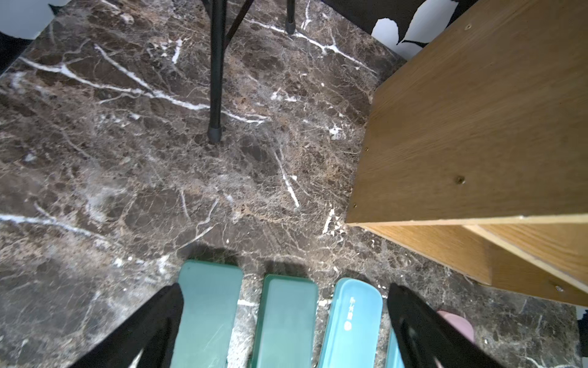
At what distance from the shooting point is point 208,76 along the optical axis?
305 millimetres

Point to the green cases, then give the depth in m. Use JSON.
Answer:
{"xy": [207, 312], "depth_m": 0.221}

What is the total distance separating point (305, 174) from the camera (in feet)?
1.063

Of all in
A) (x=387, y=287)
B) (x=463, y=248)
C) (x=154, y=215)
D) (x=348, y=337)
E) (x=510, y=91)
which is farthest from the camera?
(x=463, y=248)

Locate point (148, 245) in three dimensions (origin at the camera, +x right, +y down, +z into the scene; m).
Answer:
(-0.162, 0.072, 0.238)

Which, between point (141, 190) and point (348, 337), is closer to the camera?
point (141, 190)

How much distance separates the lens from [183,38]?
0.304m

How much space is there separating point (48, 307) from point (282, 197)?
26.4 cm

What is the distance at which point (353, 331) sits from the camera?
0.903ft

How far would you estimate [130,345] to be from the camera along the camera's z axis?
6.3cm

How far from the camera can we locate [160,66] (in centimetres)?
28.5

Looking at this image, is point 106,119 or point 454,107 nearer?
point 454,107

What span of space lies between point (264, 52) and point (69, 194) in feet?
1.036

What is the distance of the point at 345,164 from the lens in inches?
13.90

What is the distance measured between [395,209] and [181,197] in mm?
262

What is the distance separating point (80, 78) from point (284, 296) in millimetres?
350

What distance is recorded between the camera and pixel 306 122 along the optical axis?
344 millimetres

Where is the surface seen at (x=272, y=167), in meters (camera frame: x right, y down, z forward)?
(-0.026, -0.016, 0.309)
